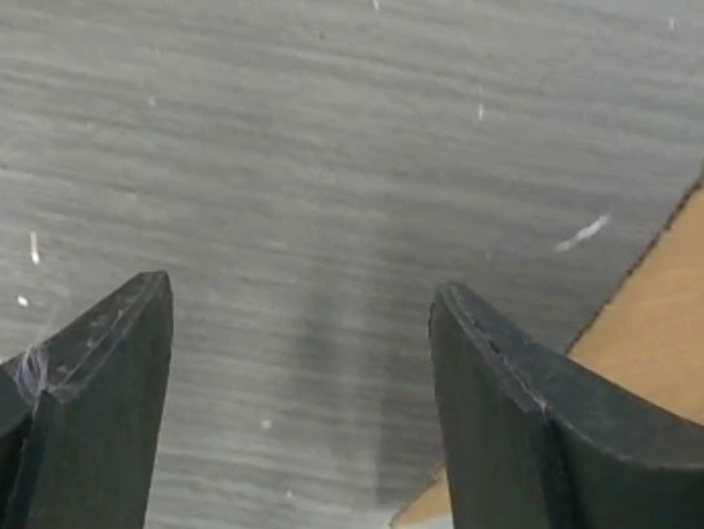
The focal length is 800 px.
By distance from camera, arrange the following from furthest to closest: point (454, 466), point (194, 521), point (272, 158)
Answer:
1. point (272, 158)
2. point (194, 521)
3. point (454, 466)

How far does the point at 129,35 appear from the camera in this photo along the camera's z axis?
10.81 inches

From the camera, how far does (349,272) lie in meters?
0.269

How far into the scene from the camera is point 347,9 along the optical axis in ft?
0.947

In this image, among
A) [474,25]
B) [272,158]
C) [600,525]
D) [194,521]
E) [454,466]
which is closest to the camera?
[600,525]

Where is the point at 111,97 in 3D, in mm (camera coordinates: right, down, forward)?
(-84, -58, 269)

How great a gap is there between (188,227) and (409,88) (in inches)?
3.66

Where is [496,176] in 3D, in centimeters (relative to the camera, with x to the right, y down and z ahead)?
(5.1, -3.1, 28.3)

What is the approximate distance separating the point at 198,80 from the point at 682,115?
0.584 ft

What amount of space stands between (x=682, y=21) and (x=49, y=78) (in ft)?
0.779

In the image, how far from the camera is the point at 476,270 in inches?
10.83

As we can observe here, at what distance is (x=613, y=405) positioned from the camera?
0.090 metres

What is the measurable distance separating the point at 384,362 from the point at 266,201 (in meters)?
0.066

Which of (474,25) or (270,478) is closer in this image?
(270,478)

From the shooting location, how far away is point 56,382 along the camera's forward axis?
9.4cm

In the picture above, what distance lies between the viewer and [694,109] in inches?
11.82

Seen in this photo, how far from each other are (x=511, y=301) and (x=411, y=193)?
50 mm

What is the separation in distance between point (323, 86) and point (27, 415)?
21.4 cm

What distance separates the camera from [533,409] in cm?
8.9

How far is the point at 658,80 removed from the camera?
0.986 ft

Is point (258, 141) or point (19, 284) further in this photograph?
point (258, 141)

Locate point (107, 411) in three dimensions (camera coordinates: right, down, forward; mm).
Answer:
(-32, 19, 103)

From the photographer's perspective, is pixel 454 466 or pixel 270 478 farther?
pixel 270 478
